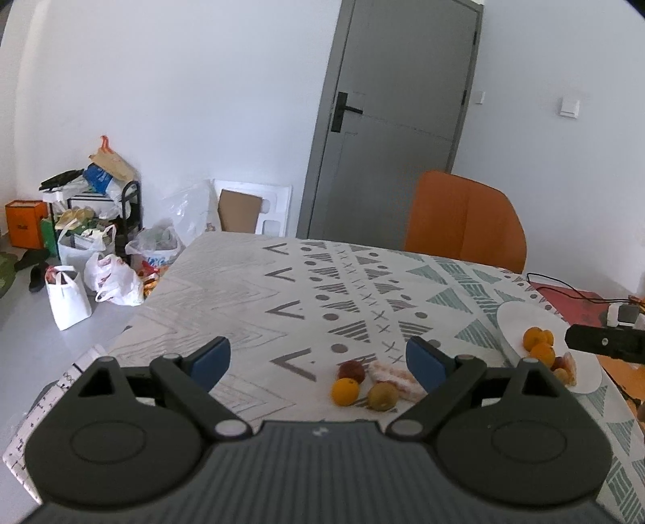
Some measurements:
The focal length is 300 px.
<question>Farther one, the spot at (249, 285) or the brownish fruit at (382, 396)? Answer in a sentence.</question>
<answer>The spot at (249, 285) is further.</answer>
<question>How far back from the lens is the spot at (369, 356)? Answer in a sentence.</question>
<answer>The spot at (369, 356) sits about 12.4 inches away.</answer>
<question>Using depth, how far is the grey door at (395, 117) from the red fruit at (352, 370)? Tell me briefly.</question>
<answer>Straight line: 65.2 inches.</answer>
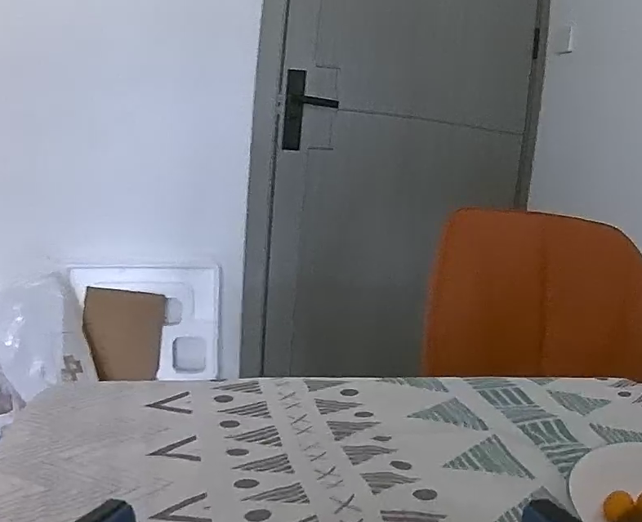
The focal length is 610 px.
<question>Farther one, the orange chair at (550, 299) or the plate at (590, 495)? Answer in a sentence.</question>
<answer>The orange chair is further.</answer>
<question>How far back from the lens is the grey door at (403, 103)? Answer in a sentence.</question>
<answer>The grey door at (403, 103) sits about 70.5 inches away.</answer>
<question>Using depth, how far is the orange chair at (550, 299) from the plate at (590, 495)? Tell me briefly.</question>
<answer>Straight line: 23.4 inches.</answer>
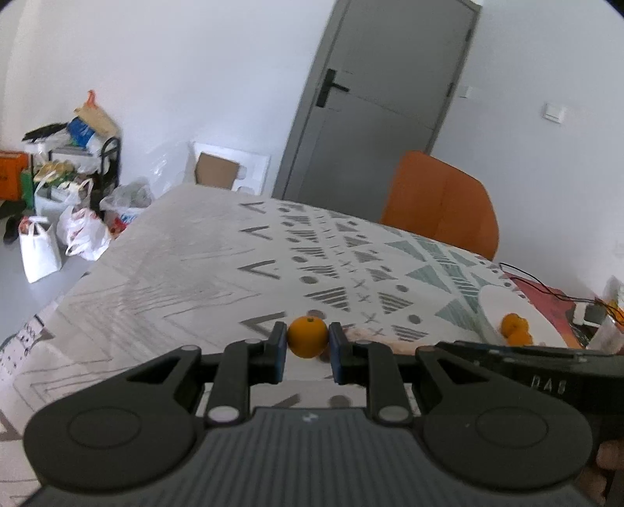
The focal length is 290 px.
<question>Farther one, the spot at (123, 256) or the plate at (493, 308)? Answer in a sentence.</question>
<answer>The plate at (493, 308) is further.</answer>
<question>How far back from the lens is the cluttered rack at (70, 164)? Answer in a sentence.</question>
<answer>The cluttered rack at (70, 164) sits about 46.5 inches away.</answer>
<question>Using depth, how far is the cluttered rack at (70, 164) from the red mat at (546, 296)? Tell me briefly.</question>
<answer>Straight line: 87.2 inches.</answer>
